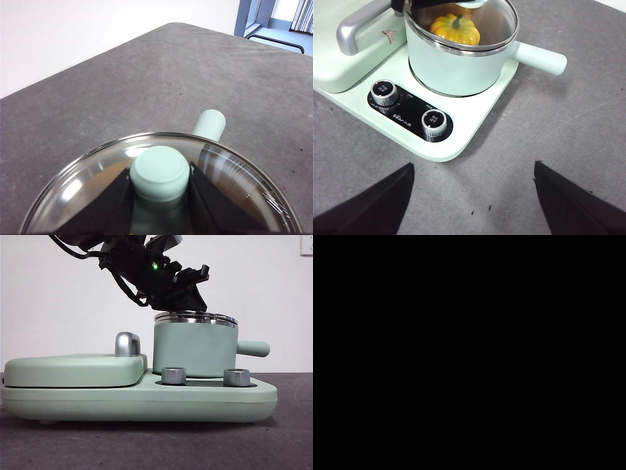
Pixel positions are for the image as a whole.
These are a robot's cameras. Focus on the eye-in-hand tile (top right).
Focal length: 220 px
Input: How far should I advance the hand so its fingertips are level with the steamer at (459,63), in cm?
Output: 17.6cm.
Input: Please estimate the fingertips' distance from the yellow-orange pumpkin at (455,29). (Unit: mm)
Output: 272mm.
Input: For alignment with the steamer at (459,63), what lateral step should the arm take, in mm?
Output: Left by 17mm.
